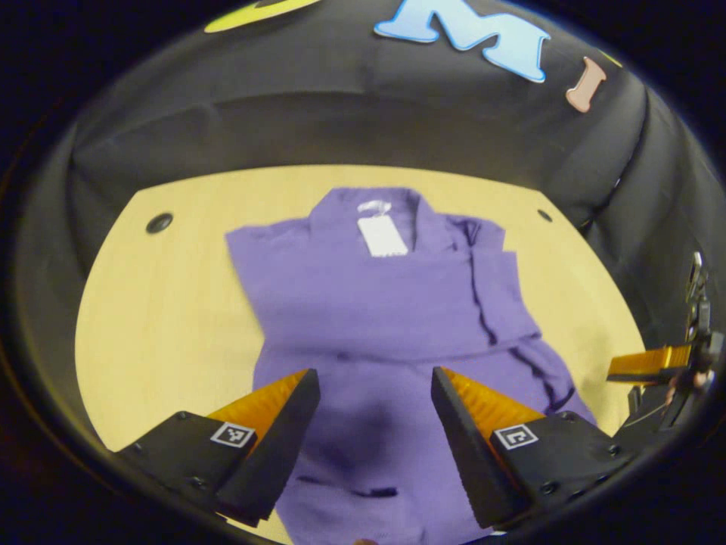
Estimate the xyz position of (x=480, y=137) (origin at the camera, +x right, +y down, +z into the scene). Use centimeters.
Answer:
(23.8, -32.4, 38.6)

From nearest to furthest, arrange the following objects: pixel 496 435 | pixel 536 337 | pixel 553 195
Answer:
pixel 496 435, pixel 536 337, pixel 553 195

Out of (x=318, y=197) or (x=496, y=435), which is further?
(x=318, y=197)

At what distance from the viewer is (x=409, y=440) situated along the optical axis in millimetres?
172

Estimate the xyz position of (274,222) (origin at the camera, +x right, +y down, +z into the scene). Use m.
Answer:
(-0.136, -0.087, 0.347)

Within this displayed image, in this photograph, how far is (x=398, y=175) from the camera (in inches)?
18.29

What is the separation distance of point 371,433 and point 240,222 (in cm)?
36.5

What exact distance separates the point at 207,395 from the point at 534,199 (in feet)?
2.659

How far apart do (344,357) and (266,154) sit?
0.472 m

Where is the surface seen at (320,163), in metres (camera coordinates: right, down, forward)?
(-0.096, -0.266, 0.471)

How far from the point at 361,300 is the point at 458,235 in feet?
0.642

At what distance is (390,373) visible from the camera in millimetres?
215

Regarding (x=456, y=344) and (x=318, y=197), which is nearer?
(x=456, y=344)

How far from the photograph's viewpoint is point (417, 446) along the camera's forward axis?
0.167 m

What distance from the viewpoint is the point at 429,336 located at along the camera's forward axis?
0.236m

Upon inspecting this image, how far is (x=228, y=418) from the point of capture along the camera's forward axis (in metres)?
0.077

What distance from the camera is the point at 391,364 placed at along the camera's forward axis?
22.0 cm

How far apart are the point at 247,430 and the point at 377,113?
0.500 metres

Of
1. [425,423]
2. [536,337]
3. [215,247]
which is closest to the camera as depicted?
[425,423]

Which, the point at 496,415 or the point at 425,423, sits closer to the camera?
the point at 496,415

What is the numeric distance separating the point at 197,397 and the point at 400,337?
23.4cm

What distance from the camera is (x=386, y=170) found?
1.561 ft

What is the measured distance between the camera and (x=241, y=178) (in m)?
0.430
